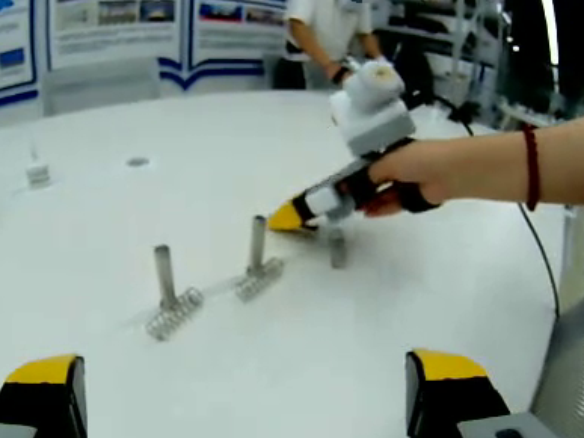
Input: Need depth of the pins at (166, 277) from the camera.
A. 397mm B. 219mm
Output: B.
Input: Distance from camera: which is greater, the surface at (104, 104) or the surface at (218, 417)?
A. the surface at (218, 417) B. the surface at (104, 104)
Output: B.
Input: Identify the one closer to the camera: the surface at (258, 56) or the surface at (141, 148).
A. the surface at (141, 148) B. the surface at (258, 56)
Output: A.
